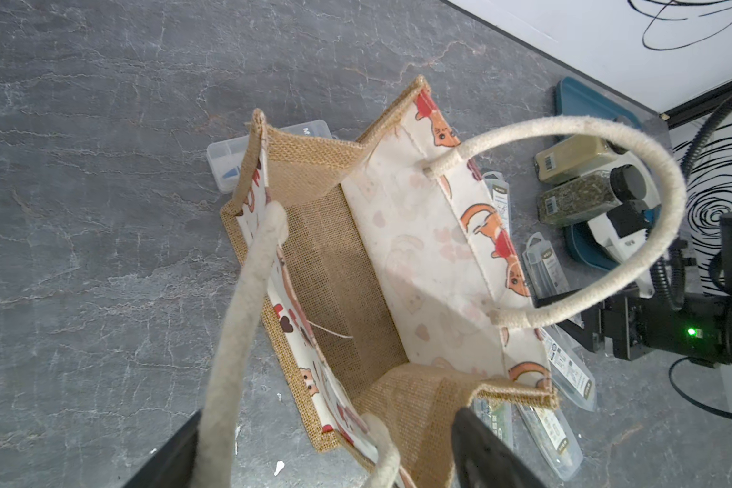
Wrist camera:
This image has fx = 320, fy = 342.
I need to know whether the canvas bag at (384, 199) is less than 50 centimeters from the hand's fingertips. Yep.
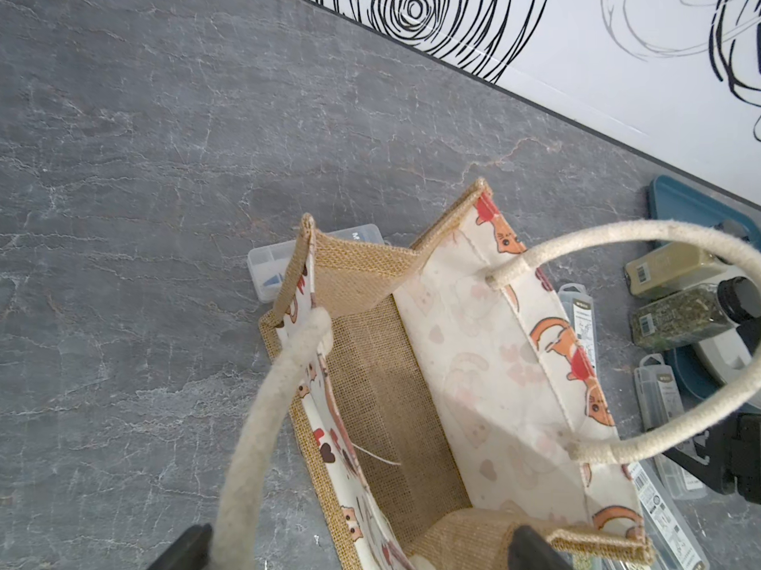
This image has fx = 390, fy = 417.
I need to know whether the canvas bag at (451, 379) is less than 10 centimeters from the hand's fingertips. Nope.
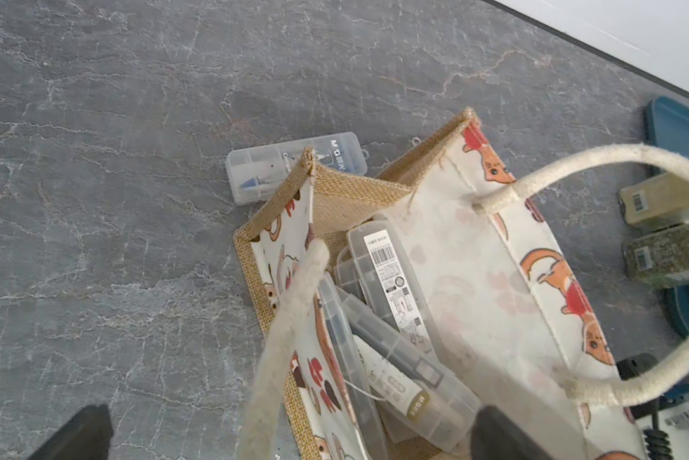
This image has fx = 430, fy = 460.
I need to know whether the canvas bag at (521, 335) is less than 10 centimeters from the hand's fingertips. Nope.
